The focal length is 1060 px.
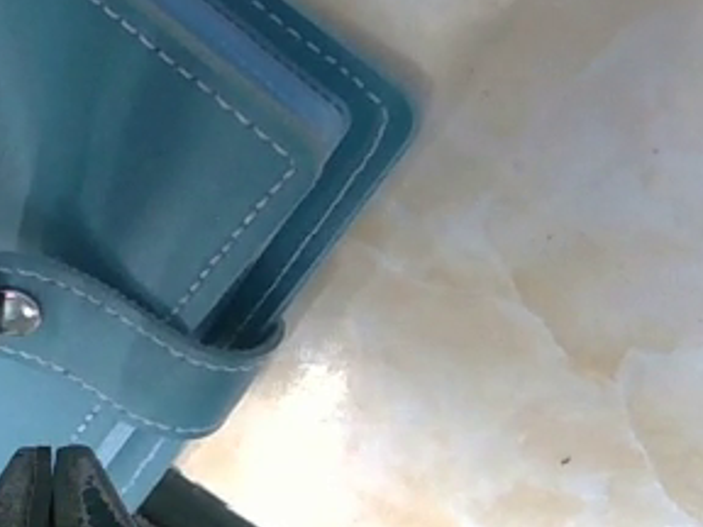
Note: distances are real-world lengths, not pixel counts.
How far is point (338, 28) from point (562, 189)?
1.37 inches

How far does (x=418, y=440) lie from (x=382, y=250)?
0.032 m

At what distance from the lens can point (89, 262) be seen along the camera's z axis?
14.9 cm

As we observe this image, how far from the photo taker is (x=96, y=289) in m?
0.148

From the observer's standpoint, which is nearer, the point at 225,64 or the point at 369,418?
the point at 225,64

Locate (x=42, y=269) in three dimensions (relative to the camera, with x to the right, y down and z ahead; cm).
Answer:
(-4.4, 0.1, 14.6)

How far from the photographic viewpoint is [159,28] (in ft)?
0.429

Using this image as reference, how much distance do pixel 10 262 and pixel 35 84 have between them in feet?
0.084

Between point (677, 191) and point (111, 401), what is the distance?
0.082 meters

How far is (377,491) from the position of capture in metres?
0.175

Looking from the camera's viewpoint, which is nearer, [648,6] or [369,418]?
[648,6]

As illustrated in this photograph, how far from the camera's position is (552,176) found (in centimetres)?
14.2

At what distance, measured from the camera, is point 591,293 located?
14.7 cm

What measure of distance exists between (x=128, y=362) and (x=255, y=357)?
0.019 m

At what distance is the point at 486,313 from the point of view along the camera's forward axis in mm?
154

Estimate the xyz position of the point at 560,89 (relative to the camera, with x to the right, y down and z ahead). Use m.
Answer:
(0.024, -0.021, 0.138)

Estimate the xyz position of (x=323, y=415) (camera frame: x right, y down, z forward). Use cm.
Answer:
(-0.5, 2.4, 17.2)

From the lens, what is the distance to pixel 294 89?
0.453ft

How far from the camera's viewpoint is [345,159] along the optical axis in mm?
146
